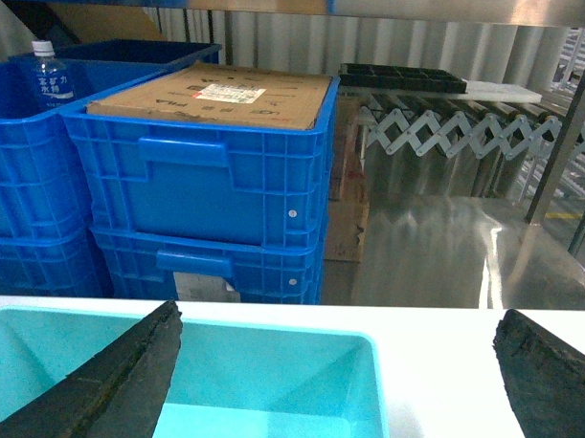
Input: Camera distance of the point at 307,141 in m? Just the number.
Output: 0.437
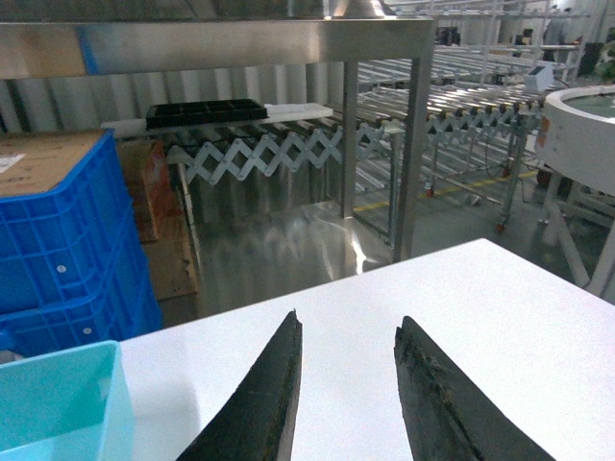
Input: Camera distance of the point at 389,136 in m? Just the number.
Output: 1.749
